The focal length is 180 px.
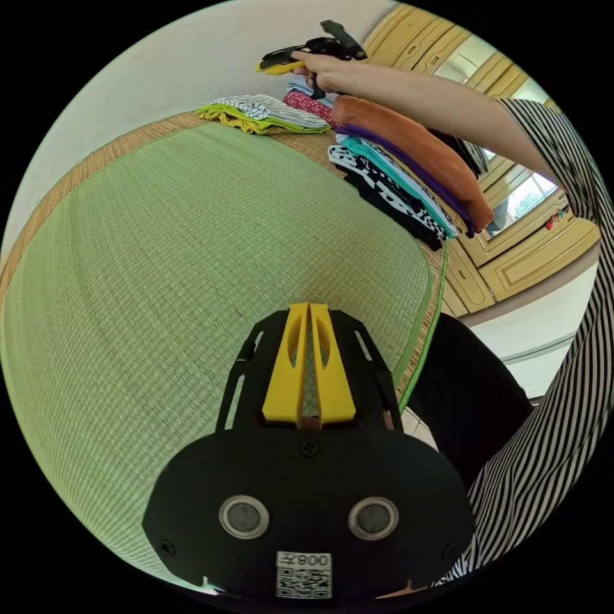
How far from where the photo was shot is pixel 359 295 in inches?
9.97

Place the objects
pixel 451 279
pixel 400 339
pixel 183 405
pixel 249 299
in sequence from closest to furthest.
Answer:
pixel 183 405
pixel 249 299
pixel 400 339
pixel 451 279

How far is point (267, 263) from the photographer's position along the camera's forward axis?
0.741 feet

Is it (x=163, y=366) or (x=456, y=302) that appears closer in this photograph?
(x=163, y=366)

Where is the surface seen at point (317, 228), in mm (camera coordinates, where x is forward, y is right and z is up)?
(276, 15, 138)

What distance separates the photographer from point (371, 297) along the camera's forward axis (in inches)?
10.25

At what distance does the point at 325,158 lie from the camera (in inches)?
15.64

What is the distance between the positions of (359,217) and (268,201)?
0.595 ft

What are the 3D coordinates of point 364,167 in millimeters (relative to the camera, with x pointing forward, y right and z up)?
(360, 144, 375)

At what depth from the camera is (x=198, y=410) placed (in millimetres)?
146

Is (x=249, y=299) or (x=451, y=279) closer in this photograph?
(x=249, y=299)

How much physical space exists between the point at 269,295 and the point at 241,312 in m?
0.04

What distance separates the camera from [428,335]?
0.27 meters

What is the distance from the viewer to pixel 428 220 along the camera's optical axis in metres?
0.35

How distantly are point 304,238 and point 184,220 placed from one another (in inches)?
7.22

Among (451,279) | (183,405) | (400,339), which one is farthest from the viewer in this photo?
(451,279)

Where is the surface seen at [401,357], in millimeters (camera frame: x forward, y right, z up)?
(238, 136, -65)

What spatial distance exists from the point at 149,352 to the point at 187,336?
0.158ft

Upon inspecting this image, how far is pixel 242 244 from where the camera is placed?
0.22 m

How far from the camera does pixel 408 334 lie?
25.7cm

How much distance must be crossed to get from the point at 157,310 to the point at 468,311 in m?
2.04

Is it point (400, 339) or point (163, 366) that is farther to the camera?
point (400, 339)

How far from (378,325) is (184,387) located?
254 mm
